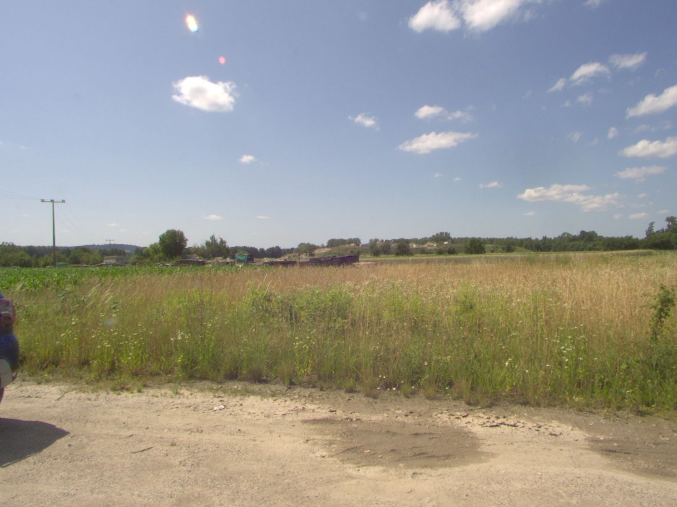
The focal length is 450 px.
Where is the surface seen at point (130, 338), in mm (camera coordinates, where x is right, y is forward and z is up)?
(-3309, 7067, -1302)

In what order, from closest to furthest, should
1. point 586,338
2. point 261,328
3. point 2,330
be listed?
1. point 2,330
2. point 586,338
3. point 261,328

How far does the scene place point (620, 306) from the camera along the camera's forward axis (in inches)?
238

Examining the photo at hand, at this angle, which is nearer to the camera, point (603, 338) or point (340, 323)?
point (603, 338)

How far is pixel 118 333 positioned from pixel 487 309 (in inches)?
206

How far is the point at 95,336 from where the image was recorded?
251 inches

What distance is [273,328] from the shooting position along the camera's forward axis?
6951 millimetres

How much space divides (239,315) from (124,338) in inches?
74.3

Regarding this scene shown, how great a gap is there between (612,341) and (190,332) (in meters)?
5.72

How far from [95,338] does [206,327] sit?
5.05 feet

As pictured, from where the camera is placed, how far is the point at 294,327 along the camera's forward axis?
6757mm

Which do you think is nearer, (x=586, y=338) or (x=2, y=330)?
(x=2, y=330)

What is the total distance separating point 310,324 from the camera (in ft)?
21.6

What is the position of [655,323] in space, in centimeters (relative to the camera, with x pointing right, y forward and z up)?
(340, 480, -72)

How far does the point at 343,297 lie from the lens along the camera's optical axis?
6673 millimetres

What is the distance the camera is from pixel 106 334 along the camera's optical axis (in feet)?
22.6

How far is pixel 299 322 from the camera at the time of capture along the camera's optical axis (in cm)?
781

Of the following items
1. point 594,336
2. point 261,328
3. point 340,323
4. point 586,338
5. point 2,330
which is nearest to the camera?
point 2,330

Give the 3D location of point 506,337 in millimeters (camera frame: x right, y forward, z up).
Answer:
(2404, 6400, -1158)

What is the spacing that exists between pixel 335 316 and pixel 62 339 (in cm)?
432

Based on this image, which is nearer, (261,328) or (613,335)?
(613,335)

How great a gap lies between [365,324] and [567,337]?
8.73ft

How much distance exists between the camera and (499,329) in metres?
5.61
